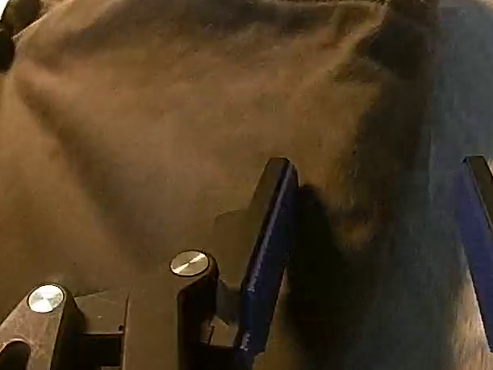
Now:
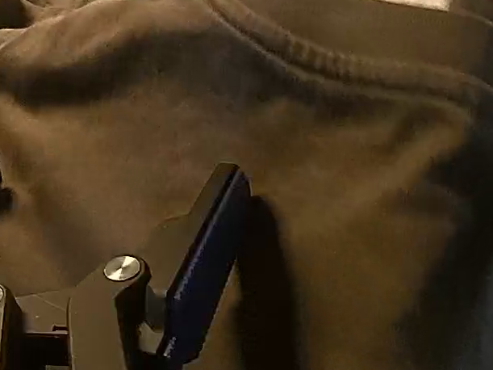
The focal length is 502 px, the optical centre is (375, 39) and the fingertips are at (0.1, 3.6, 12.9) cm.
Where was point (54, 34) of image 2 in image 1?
[75, 7]
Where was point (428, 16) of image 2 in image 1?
out of view
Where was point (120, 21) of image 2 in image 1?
out of view
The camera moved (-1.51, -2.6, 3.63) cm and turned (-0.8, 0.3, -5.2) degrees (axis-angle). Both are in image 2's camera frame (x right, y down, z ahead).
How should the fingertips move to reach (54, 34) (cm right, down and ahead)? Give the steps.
Same point in image 1: (75, 7)
Lens distortion: too large to triangulate
Estimated depth: about 15.1 cm
Right of the camera: about -11.3 cm
Down from the camera: about -0.2 cm
From the fingertips = (right, down, depth) - fingertips = (-11.3, -0.2, 15.1) - (0.1, 3.6, 12.9) = (-11.4, -3.8, 2.2) cm
Is that point where the fingertips would close? no
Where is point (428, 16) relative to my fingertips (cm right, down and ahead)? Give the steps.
Same point in image 1: out of view, so can't triangulate
Estimated depth: about 12.3 cm
Right of the camera = (x - centre x) * depth / focal length = (428 - 375) * 12.3 / 502 = 1.3 cm
Down from the camera = (y - centre y) * depth / focal length = (16 - 39) * 12.3 / 502 = -0.6 cm
From the fingertips = (right, down, depth) - fingertips = (1.3, -0.6, 12.3) - (0.1, 3.6, 12.9) = (1.2, -4.2, -0.6) cm
Is that point where the fingertips would close? no
